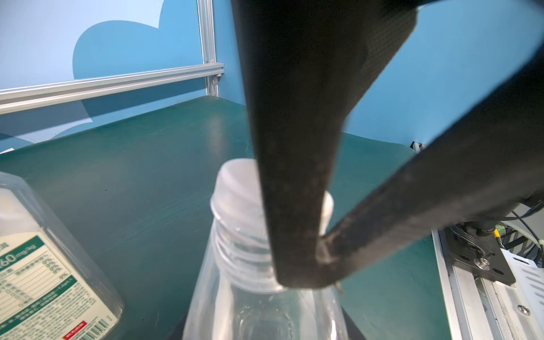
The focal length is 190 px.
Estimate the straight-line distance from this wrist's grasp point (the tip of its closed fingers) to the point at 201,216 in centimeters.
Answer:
19.1

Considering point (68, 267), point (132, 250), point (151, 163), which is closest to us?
point (68, 267)

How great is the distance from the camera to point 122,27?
0.44 meters

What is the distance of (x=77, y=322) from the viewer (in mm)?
131

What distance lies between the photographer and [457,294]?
8.67 inches

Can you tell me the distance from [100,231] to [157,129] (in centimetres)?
28.0

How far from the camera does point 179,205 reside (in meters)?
0.27

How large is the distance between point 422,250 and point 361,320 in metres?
0.14

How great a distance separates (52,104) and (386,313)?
60.9 centimetres

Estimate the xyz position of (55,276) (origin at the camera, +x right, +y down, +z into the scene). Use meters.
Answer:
(-0.124, 0.049, 0.111)

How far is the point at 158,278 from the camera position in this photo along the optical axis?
197mm

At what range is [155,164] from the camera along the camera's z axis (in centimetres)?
34.2

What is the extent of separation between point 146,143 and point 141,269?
0.28 metres

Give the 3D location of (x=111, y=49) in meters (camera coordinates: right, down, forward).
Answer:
(-0.358, -0.290, 0.435)

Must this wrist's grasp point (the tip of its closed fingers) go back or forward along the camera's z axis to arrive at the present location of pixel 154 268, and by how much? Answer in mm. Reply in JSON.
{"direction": "forward", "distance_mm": 109}

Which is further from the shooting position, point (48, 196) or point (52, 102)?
point (52, 102)

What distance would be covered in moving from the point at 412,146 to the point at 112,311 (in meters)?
0.66

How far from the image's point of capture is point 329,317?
74 mm

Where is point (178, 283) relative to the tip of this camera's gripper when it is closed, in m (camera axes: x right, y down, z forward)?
(-0.092, 0.044, 0.101)

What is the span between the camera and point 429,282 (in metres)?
0.23

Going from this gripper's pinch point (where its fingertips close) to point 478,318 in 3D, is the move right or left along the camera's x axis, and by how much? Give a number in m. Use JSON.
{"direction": "right", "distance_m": 0.226}

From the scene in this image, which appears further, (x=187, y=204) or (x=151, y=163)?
(x=151, y=163)

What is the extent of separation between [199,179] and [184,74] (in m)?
0.40

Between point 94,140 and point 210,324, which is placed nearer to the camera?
point 210,324

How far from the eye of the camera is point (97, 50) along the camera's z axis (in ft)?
1.37

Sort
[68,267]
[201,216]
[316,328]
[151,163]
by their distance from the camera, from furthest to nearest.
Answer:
[151,163] → [201,216] → [68,267] → [316,328]

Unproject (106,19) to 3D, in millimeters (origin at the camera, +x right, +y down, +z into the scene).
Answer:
(-348, -335, 411)
